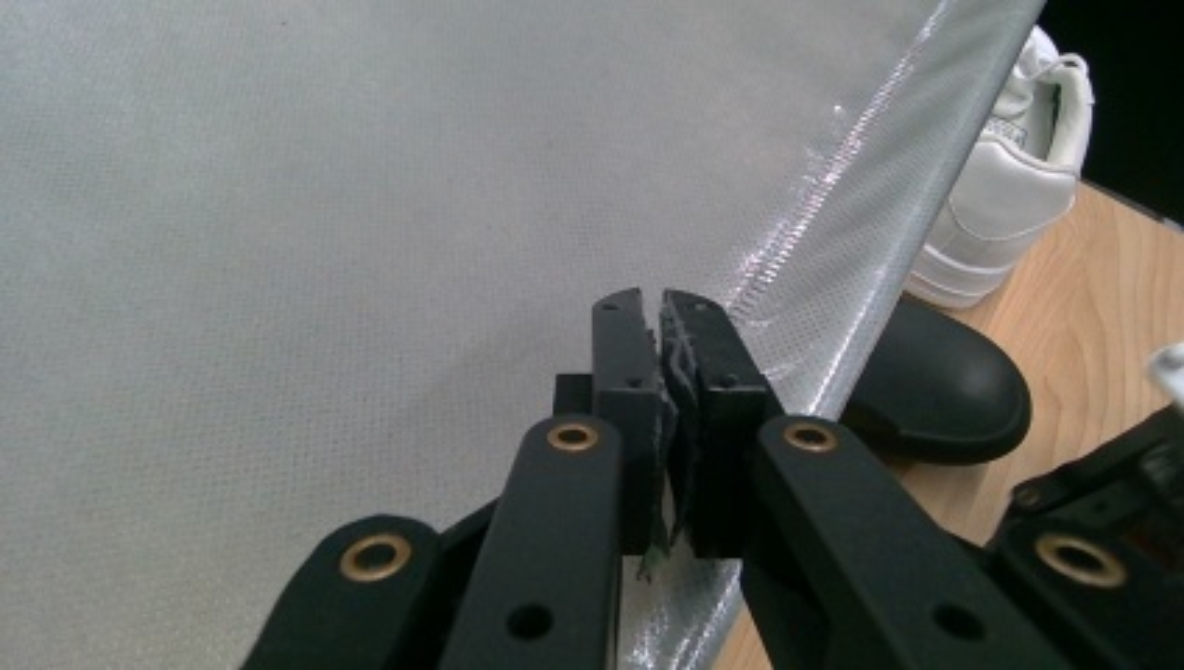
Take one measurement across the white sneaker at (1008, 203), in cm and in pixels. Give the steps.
Physical size: about 15.6 cm
Edges: (956, 306), (1081, 59)
Size in the image = sqrt((1081 - 956)^2 + (306 - 59)^2) = 277 px
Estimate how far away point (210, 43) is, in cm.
15.1
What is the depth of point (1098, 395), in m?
0.35
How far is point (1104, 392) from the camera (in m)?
0.36
